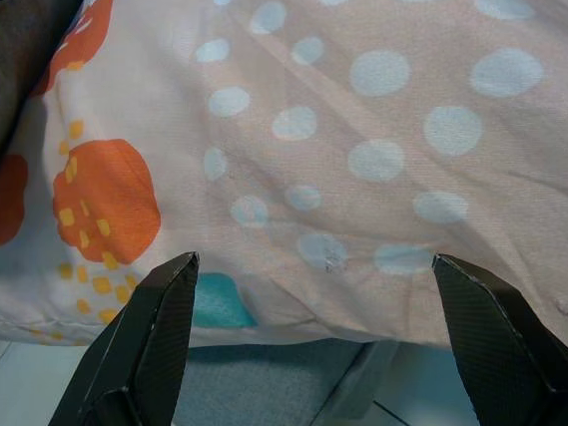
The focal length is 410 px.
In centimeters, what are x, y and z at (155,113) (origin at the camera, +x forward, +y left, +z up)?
(17.6, 5.6, 4.4)

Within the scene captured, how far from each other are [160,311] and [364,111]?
8.6 cm

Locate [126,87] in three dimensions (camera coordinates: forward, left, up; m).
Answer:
(0.188, 0.074, 0.059)

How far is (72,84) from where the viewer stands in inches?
8.23

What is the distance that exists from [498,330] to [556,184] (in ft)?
0.160

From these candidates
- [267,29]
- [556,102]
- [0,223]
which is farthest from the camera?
[0,223]

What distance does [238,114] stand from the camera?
151mm

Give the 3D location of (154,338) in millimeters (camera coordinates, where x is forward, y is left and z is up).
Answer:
(77, 25, -24)

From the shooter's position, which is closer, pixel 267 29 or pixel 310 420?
pixel 267 29

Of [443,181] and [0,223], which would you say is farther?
[0,223]

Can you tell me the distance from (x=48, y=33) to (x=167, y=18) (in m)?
0.123

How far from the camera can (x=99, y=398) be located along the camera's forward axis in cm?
6.5

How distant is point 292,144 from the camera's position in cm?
13.9

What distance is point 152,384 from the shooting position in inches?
2.94

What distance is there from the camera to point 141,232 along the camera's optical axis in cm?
18.3

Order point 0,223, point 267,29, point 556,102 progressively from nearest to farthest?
1. point 556,102
2. point 267,29
3. point 0,223

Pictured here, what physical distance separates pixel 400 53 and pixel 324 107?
2.8cm

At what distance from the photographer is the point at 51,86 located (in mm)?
232

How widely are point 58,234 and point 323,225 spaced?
0.513 ft

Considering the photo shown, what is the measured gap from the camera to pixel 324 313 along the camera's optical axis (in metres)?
0.148

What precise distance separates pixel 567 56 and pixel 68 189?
213 millimetres

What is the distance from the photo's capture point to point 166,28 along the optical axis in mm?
181

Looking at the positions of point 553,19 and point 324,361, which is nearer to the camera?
point 553,19
